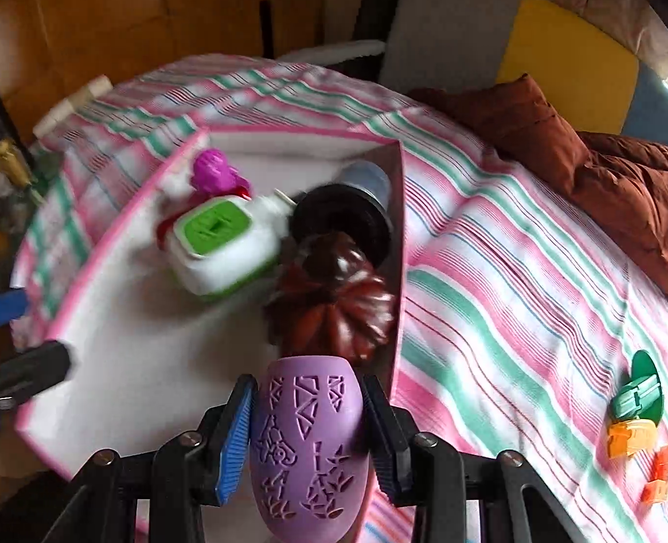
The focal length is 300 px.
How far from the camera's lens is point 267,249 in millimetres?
154

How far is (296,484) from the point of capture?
76mm

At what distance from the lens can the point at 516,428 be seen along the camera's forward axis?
13.7cm

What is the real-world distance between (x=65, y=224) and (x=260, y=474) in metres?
0.297

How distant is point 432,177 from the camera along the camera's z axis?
0.264m

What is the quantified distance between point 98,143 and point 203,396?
1.408ft

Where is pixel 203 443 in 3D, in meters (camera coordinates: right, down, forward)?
(-0.036, 0.047, 0.068)

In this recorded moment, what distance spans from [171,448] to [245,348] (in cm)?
9.1

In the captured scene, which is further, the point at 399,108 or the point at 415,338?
the point at 399,108

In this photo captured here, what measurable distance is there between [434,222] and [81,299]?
264mm

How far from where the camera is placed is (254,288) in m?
0.176

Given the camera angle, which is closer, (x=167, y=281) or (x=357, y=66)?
(x=167, y=281)

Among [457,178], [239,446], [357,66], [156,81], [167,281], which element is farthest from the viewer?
[357,66]

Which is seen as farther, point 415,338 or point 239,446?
point 415,338

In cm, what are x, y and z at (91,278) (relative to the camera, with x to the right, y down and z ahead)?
(-15.5, 0.0, 14.7)

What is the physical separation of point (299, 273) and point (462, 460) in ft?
0.346

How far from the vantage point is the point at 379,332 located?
12.9cm

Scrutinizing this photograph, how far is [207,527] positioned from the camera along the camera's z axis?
0.308ft

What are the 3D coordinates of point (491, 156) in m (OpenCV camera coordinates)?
(0.193, -0.144, 0.311)

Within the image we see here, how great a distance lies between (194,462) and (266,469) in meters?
0.028

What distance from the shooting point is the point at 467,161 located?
0.296 m

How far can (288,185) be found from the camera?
0.776 feet

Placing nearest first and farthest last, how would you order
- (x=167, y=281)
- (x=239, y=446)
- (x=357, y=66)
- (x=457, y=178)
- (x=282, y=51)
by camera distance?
(x=239, y=446)
(x=167, y=281)
(x=457, y=178)
(x=357, y=66)
(x=282, y=51)
